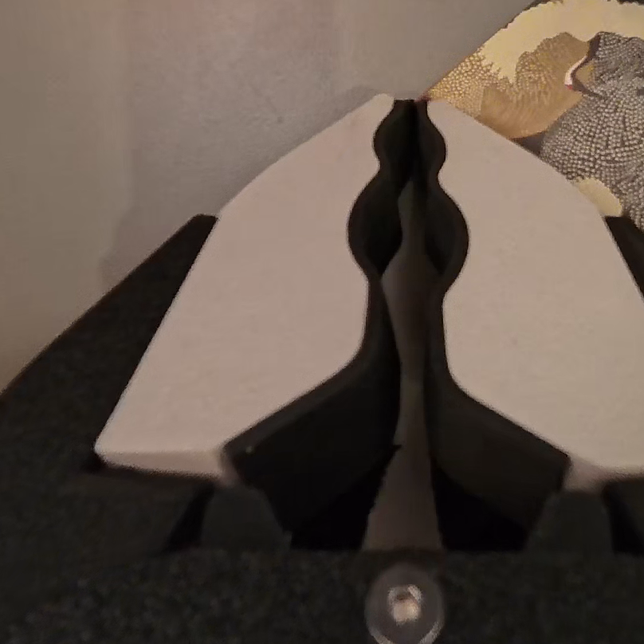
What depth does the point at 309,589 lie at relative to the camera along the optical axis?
57mm

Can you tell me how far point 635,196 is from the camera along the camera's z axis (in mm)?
126

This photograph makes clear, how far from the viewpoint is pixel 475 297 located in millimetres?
81

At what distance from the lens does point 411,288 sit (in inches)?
5.90

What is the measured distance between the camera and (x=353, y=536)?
0.170 m
